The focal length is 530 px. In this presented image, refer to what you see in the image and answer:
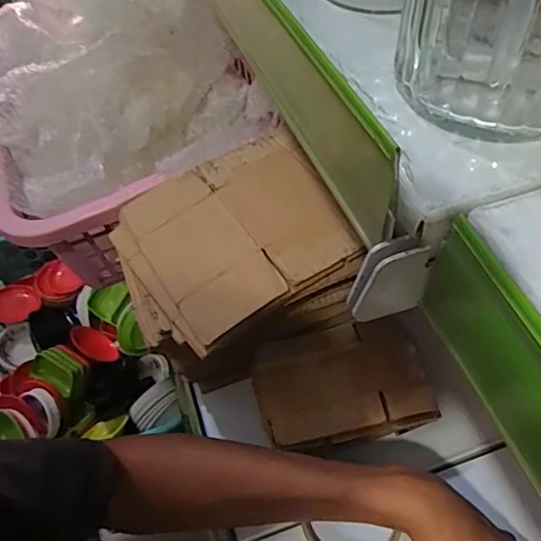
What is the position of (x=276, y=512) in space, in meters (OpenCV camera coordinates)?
(0.004, 0.173, 0.369)

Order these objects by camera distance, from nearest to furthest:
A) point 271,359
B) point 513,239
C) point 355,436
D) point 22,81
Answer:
point 513,239
point 355,436
point 271,359
point 22,81

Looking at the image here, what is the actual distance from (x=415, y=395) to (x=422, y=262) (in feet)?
0.98

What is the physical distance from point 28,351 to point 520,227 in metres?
0.92

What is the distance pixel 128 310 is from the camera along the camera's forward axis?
87.3cm

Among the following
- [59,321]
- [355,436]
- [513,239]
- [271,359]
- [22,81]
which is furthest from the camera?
[59,321]

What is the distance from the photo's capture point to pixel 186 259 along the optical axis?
1.379 ft

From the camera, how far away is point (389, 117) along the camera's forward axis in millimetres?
196

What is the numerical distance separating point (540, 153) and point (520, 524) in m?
0.38

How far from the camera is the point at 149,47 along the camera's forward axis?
0.56m

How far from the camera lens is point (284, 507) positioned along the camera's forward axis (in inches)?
14.32

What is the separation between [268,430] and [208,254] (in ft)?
0.50

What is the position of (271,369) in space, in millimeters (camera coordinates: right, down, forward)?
(1, 88, 469)

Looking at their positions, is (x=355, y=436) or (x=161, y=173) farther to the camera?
(x=161, y=173)

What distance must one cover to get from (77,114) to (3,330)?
21.33 inches

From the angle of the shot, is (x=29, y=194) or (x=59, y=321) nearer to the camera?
(x=29, y=194)

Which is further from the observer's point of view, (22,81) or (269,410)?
(22,81)

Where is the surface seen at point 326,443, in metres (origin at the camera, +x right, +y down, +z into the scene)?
(0.047, 0.145, 0.432)

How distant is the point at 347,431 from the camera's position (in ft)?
1.40

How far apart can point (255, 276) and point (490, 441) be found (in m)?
0.27

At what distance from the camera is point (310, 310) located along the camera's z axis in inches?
18.56

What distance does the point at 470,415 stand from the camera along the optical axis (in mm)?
485

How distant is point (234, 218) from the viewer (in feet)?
1.43
